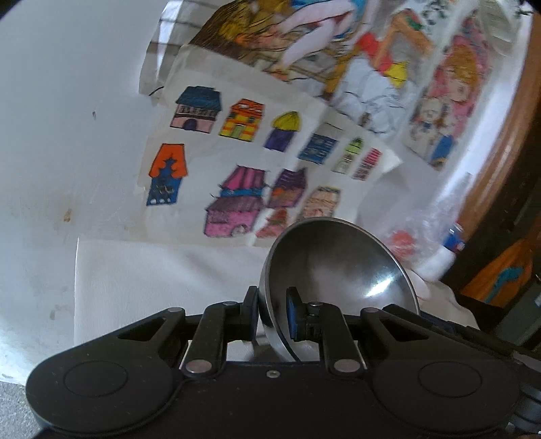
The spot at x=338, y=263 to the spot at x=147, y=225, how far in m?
0.228m
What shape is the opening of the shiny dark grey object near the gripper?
Round, like an oval
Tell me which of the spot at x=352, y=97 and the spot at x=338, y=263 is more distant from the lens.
the spot at x=352, y=97
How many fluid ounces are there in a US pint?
There are 16 US fluid ounces in a US pint.
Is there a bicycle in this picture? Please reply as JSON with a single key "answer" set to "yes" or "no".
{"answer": "no"}
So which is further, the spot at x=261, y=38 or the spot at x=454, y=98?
the spot at x=454, y=98
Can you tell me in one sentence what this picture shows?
A black gripper is at a shiny dark grey, round-mouthed object, with white sheets covered in colorful pictures and clusters of hexagonal shapes behind it.
